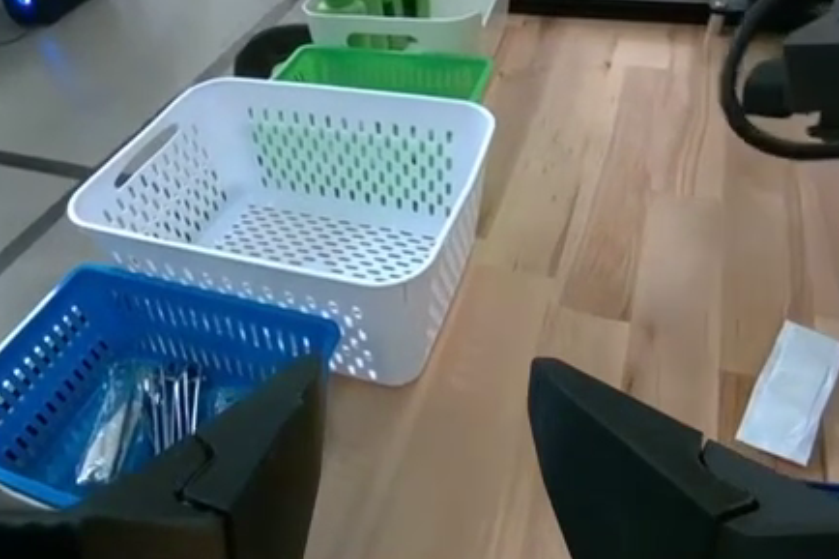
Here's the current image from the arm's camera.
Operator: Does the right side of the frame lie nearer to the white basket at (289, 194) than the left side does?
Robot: no
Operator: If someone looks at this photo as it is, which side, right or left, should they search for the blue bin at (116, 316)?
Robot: left
